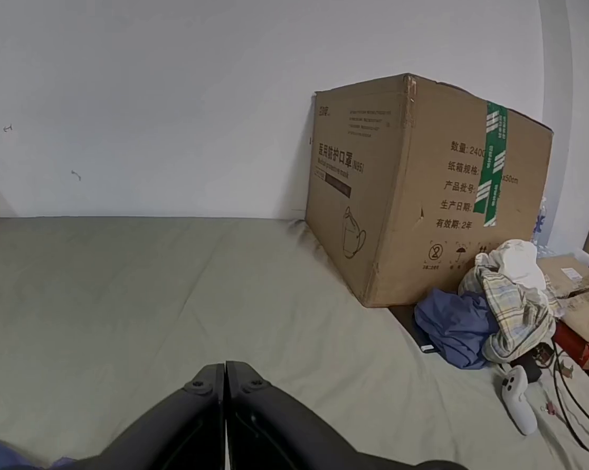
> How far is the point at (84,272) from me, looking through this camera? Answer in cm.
Depth: 62.0 cm.
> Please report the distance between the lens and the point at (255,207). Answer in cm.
117.3 cm.
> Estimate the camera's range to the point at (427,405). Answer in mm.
413 mm from the camera.
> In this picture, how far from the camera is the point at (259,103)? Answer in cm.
That's 102.8 cm.
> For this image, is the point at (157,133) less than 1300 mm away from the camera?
Yes.
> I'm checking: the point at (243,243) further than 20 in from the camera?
Yes.
